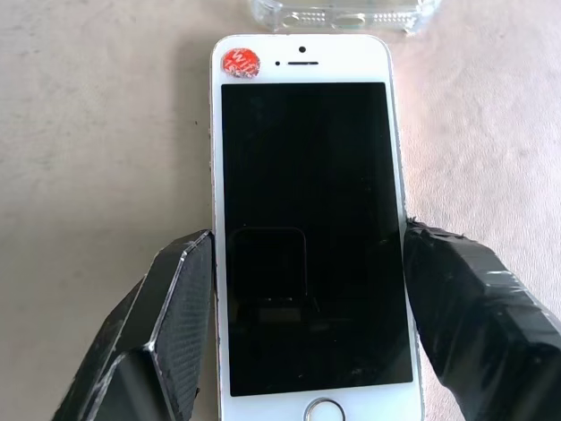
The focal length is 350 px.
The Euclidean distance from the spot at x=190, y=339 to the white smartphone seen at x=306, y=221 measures 1.7 inches.
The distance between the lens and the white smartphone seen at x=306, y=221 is 3.9 inches.
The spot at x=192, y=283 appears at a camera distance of 3.1 inches.
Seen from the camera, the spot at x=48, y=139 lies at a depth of 4.2 inches.
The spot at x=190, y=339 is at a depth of 2.9 inches.
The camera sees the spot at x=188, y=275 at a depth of 3.0 inches.
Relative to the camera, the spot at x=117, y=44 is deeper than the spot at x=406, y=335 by 0.8 inches.
